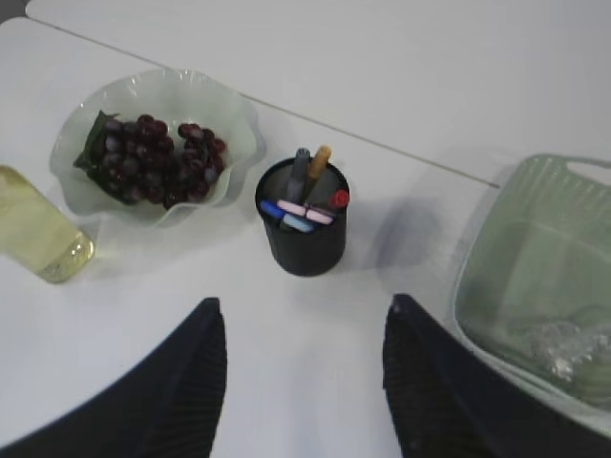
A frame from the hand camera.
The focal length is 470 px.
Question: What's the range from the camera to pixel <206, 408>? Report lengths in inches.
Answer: 3.9

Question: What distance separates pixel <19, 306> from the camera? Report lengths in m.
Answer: 0.487

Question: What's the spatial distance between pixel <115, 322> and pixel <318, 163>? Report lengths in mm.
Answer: 262

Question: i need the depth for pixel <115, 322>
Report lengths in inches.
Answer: 18.6

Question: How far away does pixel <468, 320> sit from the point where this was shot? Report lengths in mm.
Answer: 441

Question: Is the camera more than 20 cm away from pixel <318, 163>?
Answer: Yes.

